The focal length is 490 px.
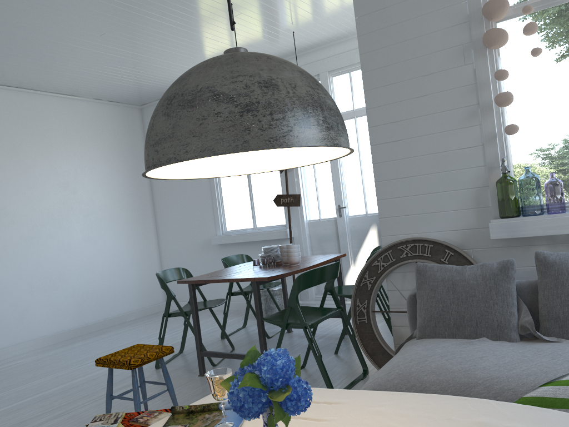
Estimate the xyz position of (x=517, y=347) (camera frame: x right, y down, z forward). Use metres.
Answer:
(1.31, 0.70, 2.77)

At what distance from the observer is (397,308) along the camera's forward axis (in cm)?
399

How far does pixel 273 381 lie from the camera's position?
1.33 meters

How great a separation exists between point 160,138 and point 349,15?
522 centimetres

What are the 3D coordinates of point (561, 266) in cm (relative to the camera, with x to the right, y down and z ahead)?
(163, 26, 290)

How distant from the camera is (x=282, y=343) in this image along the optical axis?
18.2ft

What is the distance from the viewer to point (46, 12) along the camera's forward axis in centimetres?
481

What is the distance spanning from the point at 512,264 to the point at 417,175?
1.07 metres

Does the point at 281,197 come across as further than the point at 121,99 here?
No

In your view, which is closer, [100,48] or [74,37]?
[74,37]

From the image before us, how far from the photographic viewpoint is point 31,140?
709 cm

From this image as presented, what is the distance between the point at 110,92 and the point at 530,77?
6283mm

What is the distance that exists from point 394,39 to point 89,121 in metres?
5.72

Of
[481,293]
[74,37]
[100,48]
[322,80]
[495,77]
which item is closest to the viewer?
[481,293]

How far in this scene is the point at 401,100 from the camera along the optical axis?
3832mm

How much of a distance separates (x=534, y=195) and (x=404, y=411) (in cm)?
937

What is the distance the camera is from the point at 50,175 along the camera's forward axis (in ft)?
23.9

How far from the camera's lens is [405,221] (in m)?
3.89

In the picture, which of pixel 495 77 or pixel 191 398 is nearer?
pixel 495 77

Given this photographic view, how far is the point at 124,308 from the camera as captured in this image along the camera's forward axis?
8146 millimetres

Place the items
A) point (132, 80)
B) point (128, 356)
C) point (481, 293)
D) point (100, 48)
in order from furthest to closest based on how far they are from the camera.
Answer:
1. point (132, 80)
2. point (100, 48)
3. point (128, 356)
4. point (481, 293)

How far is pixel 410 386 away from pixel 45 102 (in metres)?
6.88

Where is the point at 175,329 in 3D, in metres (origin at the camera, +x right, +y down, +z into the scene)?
(-1.55, 1.52, 7.01)
